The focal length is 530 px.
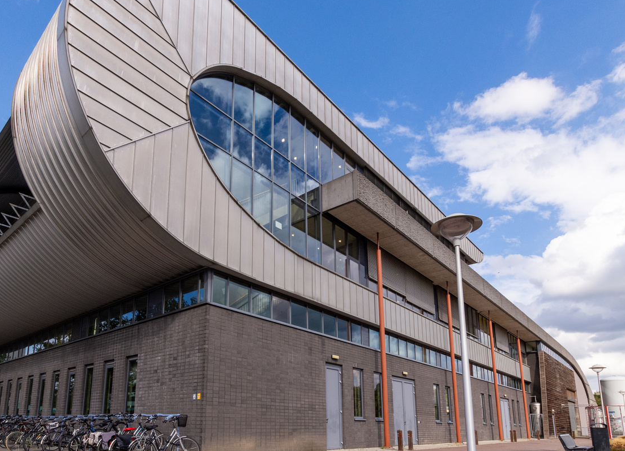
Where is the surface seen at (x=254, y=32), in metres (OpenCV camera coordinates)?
(-1.98, -6.58, 17.99)

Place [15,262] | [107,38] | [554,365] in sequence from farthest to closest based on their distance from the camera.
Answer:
1. [554,365]
2. [15,262]
3. [107,38]

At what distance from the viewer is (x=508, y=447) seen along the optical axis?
2319 cm

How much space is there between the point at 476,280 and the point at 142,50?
21.6 metres

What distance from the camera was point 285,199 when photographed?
1812cm

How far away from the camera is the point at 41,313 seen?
20.4 meters

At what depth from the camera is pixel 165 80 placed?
45.8ft

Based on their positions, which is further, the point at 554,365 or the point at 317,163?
the point at 554,365

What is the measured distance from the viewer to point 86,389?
18.1 metres

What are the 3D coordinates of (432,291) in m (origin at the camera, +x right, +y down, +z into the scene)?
(6.26, 3.43, 27.82)

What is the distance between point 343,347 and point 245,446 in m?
5.84

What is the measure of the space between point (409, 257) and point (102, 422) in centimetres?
1482

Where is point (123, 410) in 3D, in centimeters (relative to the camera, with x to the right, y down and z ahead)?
(-567, 556, 1573)

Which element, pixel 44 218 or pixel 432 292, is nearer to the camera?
pixel 44 218

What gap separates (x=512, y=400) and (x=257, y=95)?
1142 inches

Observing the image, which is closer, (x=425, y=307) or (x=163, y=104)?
(x=163, y=104)

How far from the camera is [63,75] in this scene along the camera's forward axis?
1182cm

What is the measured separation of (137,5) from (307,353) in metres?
11.2

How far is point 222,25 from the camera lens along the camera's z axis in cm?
1649

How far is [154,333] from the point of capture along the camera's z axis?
1527 centimetres

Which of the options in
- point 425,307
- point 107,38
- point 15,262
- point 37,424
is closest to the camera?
point 107,38

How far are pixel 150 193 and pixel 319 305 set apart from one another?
7545 mm

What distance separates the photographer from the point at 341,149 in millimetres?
22427
